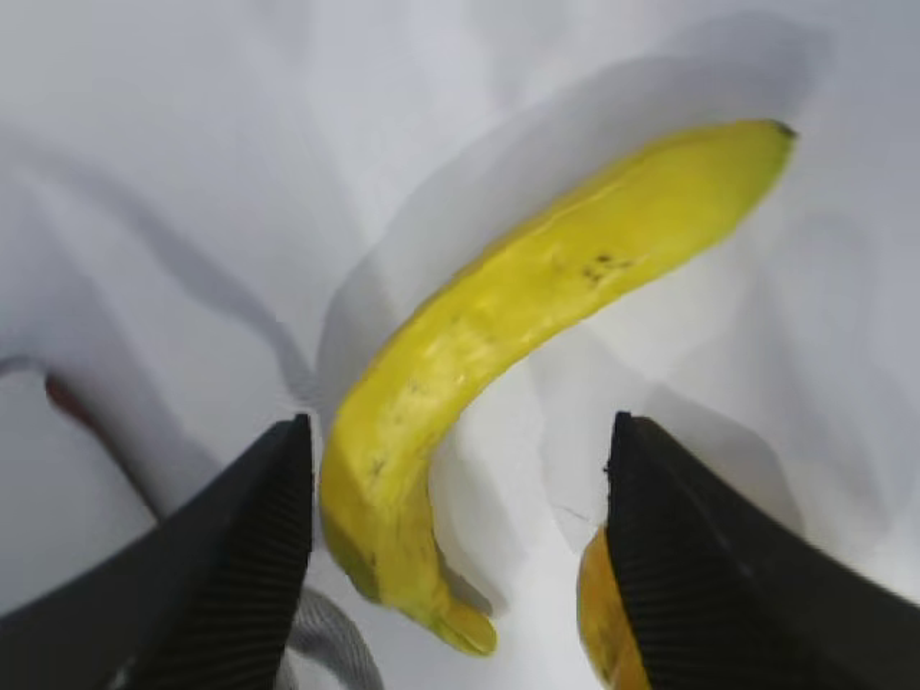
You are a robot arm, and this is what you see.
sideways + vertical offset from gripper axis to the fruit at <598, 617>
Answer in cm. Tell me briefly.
It's 3.9 centimeters to the right and 7.9 centimeters down.

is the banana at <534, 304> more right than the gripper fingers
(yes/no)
Yes.

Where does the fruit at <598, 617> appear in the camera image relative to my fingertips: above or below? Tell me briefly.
In the camera image, the fruit at <598, 617> is below the fingertips.

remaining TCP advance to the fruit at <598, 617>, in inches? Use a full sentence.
Measured along the approach axis, the fingertips are short of the fruit at <598, 617> by 1.6 inches.

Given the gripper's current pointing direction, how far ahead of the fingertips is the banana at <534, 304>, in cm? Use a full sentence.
Along the tool axis, the banana at <534, 304> sits beyond the tool tip by 7.2 centimeters.

